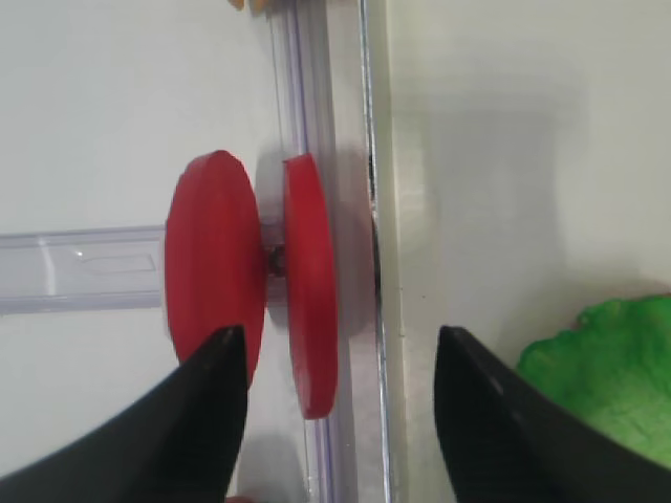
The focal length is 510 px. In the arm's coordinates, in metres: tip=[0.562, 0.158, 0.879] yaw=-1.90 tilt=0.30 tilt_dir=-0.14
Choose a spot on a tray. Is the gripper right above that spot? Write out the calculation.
Tray: at (502, 157)
Where the gripper would land: (343, 327)
Error right in the image ≈ 0.060 m
Error up in the image ≈ 0.049 m
Image right, in the arm's axes = (cos(yaw), sin(yaw)) = (cos(-1.90), sin(-1.90)) = (-0.323, -0.946)
Image up, in the arm's axes = (-sin(yaw), cos(yaw)) = (0.946, -0.323)
Move = error right * image right + error up * image up = 0.060 * (-0.323, -0.946) + 0.049 * (0.946, -0.323) = (0.027, -0.073) m
Target = tip + move = (0.562, 0.158) + (0.027, -0.073) = (0.589, 0.085) m
Distance to move = sqrt(0.027^2 + (-0.073)^2) = 0.078 m
Lined up (within 0.02 m)? 0.078 >= 0.02, so no
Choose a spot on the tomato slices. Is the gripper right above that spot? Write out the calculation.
Tomato slices: at (216, 257)
Where the gripper would land: (343, 327)
Error right in the image ≈ -0.038 m
Error up in the image ≈ 0.018 m
Image right, in the arm's axes = (cos(yaw), sin(yaw)) = (cos(-1.90), sin(-1.90)) = (-0.323, -0.946)
Image up, in the arm's axes = (-sin(yaw), cos(yaw)) = (0.946, -0.323)
Move = error right * image right + error up * image up = -0.038 * (-0.323, -0.946) + 0.018 * (0.946, -0.323) = (0.029, 0.030) m
Target = tip + move = (0.562, 0.158) + (0.029, 0.030) = (0.591, 0.188) m
Distance to move = sqrt(0.029^2 + 0.030^2) = 0.042 m
Lined up (within 0.02 m)? 0.042 >= 0.02, so no
